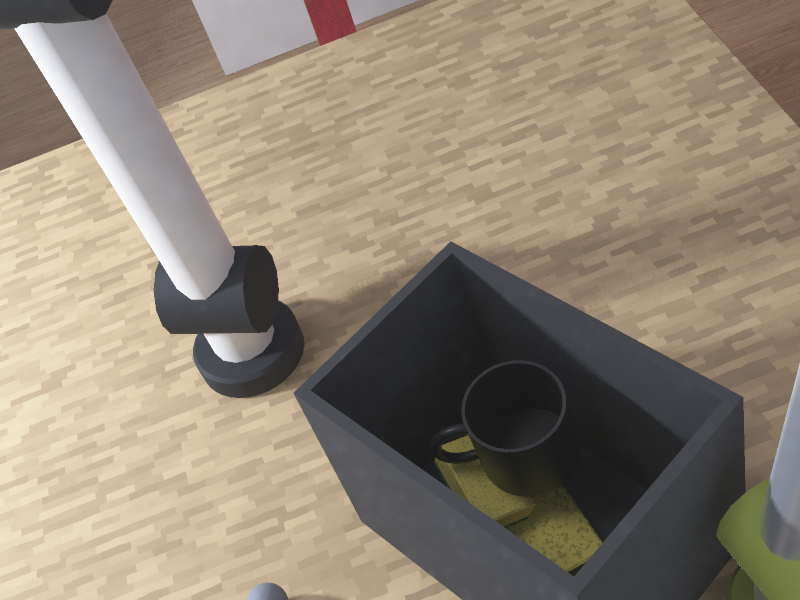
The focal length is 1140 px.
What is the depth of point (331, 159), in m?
1.47
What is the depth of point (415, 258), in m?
1.33
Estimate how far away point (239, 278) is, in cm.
114.9
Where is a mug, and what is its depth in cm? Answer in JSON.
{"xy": [514, 422], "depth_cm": 104.7}
